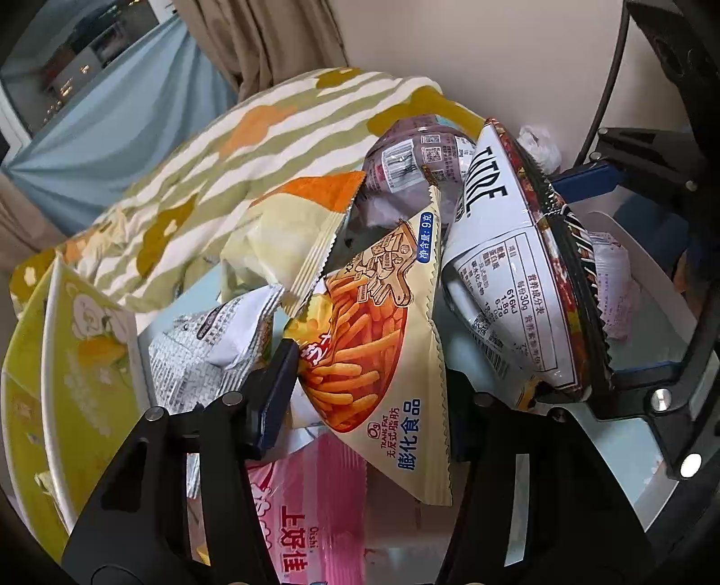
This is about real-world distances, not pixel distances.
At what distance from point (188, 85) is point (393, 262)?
1466 mm

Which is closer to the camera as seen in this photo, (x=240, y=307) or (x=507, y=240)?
(x=507, y=240)

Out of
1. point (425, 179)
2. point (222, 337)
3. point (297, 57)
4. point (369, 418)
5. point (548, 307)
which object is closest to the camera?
point (548, 307)

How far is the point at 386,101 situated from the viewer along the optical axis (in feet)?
2.121

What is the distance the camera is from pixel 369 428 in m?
0.083

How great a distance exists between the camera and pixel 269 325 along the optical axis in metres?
0.131

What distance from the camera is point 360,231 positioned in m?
0.167

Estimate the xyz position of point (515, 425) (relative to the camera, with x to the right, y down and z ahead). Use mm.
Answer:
(45, 43, 62)

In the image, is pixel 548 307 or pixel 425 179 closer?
pixel 548 307

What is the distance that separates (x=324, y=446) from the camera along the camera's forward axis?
4.52 inches

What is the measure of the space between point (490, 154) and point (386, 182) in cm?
8.5

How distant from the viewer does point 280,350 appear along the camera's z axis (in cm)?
10.8

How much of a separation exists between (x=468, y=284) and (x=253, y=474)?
13.0 cm

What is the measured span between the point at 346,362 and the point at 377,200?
0.371 feet

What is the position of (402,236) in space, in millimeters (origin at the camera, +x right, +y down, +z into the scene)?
(19, -17, 119)

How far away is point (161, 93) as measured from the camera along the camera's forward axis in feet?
2.762

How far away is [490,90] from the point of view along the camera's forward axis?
2.085 feet
